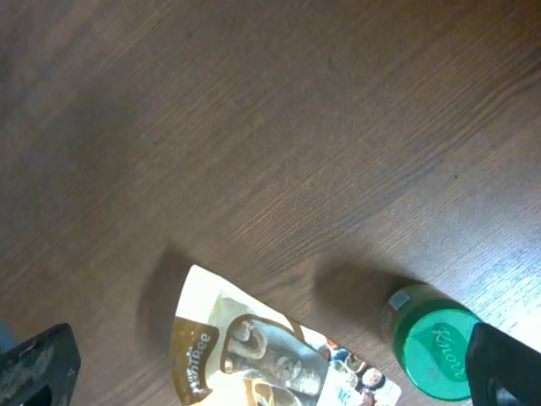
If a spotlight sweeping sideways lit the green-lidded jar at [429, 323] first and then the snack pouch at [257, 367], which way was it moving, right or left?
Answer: left
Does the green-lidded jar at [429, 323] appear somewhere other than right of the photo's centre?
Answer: no
